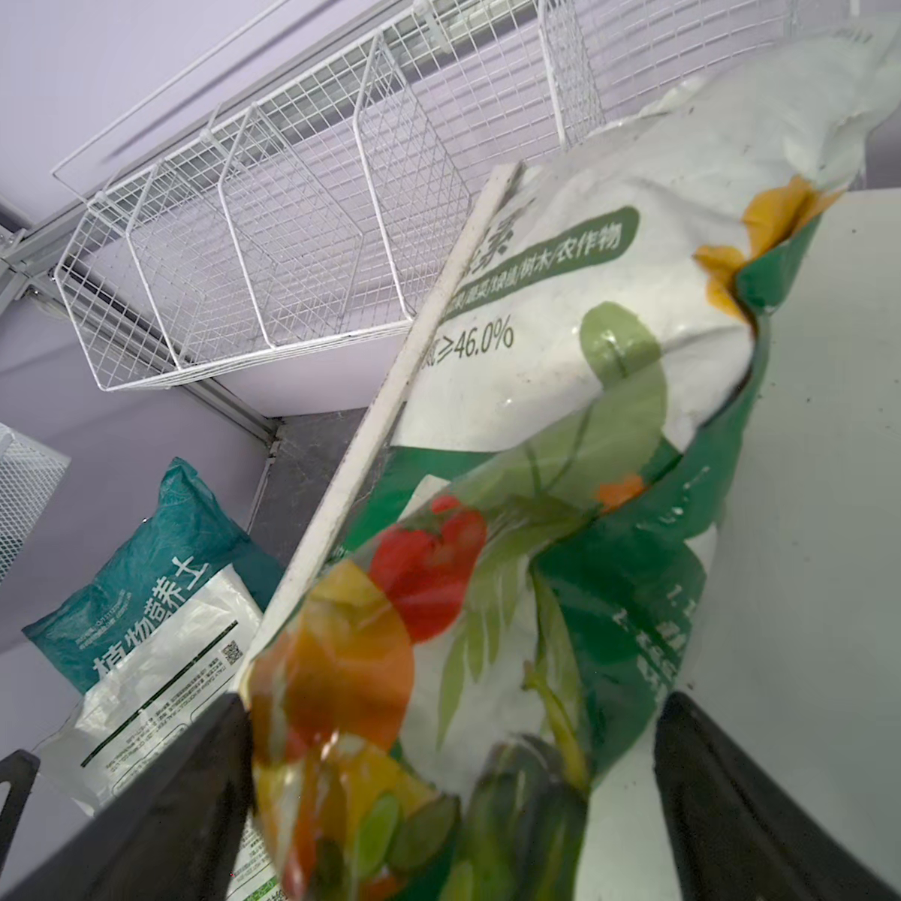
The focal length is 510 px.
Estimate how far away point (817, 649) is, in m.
0.106
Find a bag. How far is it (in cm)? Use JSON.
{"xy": [185, 542], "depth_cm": 43.6}
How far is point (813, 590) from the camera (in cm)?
11.1
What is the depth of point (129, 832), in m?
0.064
